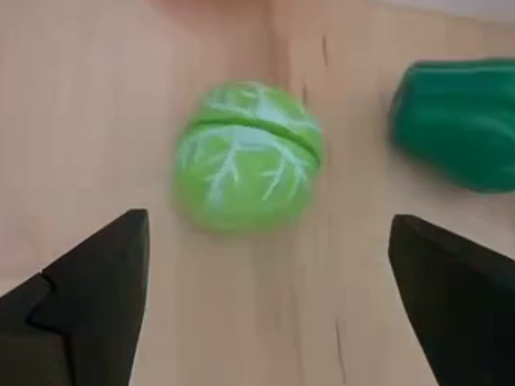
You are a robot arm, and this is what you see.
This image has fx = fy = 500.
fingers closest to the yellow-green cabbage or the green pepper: the yellow-green cabbage
